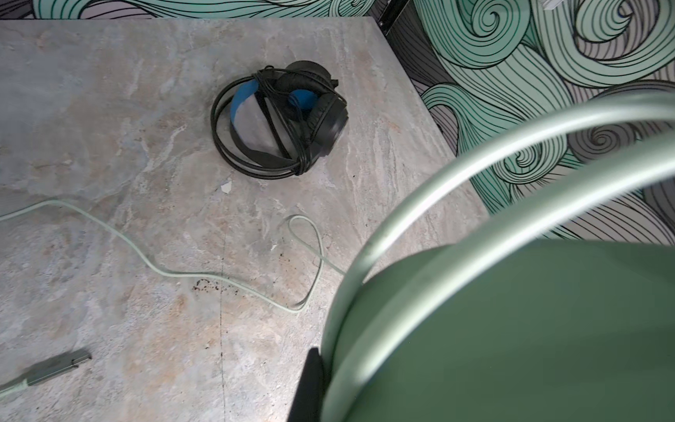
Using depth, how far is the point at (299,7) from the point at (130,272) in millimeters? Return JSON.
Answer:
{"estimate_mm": 605}
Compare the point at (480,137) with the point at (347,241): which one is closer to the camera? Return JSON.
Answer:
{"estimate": "point at (347,241)"}
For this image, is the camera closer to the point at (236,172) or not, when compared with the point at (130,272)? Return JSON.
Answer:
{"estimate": false}
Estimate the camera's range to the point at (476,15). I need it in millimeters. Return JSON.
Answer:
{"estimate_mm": 623}
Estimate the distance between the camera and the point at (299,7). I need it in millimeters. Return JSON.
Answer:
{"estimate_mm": 597}
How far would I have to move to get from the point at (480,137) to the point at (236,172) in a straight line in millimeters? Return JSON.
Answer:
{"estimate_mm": 621}
